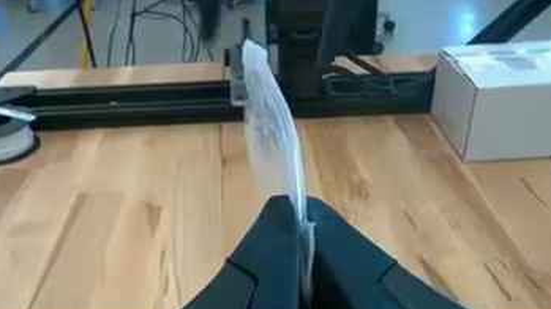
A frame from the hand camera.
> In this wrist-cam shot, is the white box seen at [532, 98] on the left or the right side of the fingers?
Right.
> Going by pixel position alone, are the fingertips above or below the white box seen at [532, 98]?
Below.
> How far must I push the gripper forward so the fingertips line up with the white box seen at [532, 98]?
344 mm.
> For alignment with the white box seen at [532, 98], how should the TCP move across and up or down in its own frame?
241 mm right, 68 mm down.
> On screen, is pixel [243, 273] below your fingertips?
Yes.
